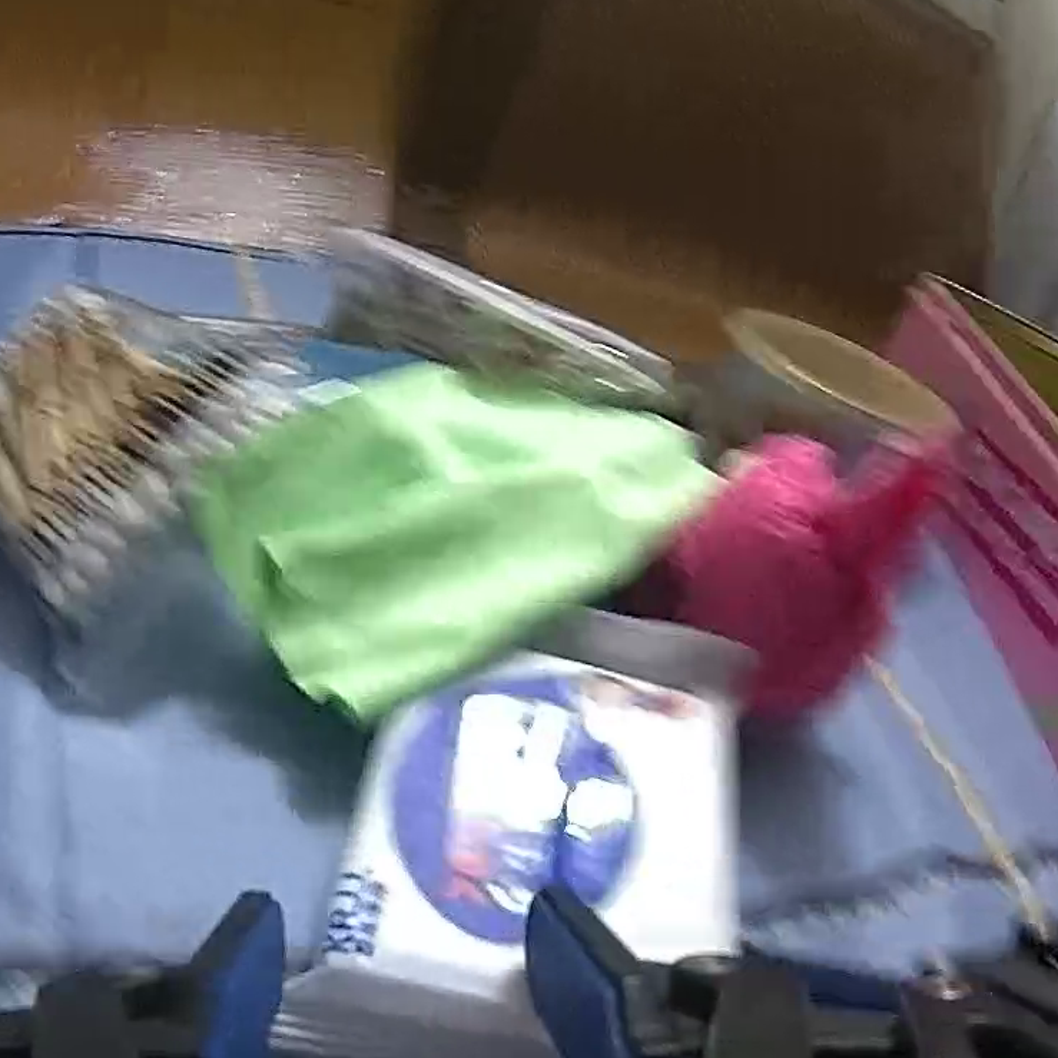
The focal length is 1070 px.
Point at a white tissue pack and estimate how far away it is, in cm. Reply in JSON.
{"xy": [583, 762], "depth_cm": 18.9}
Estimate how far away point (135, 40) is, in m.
0.40
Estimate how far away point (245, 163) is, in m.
0.45
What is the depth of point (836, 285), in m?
0.54
